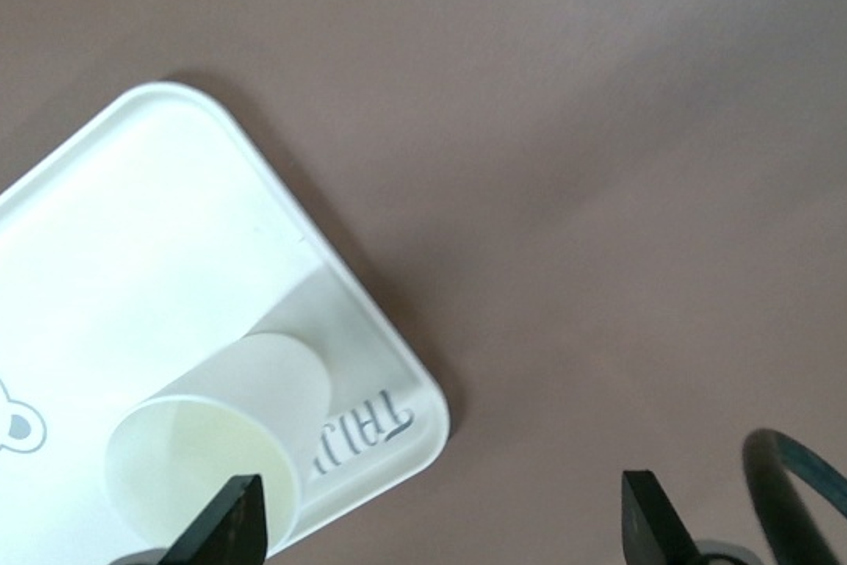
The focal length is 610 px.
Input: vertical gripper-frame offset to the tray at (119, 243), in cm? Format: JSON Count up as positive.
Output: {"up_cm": 5.4}
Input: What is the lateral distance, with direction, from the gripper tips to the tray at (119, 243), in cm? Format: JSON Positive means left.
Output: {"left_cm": 15.9}
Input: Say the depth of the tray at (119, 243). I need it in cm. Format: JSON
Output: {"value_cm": 28.3}
